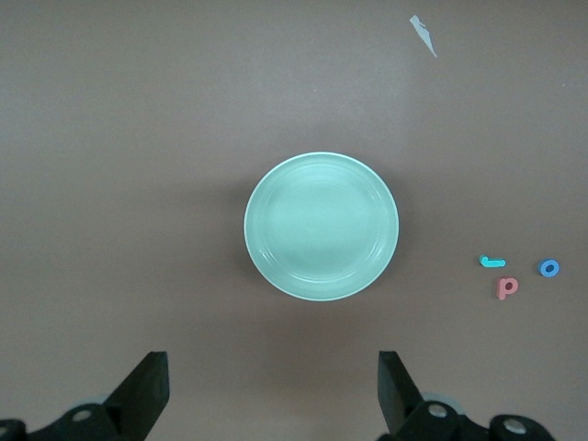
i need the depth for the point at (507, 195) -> Approximately 46.4 centimeters.
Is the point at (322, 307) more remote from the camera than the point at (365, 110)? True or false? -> True.
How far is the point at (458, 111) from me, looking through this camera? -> Approximately 44.0 centimeters.
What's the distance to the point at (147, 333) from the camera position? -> Approximately 53.0 centimeters.
